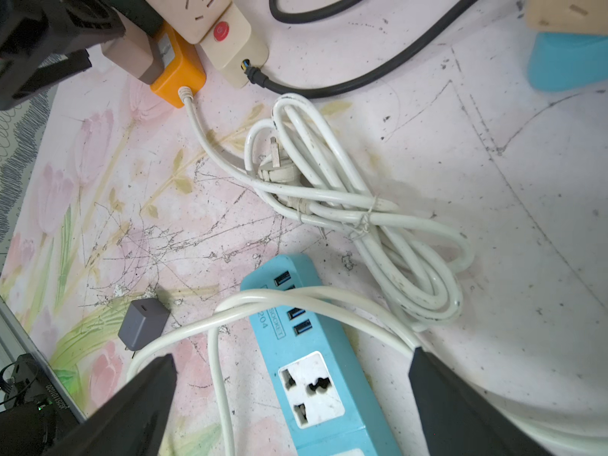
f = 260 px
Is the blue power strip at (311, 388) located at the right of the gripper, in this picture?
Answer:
Yep.
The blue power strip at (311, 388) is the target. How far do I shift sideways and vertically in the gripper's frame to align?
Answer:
Go 0.013 m right and 0.070 m down.
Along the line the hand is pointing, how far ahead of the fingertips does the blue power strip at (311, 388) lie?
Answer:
That'd be 0.037 m.
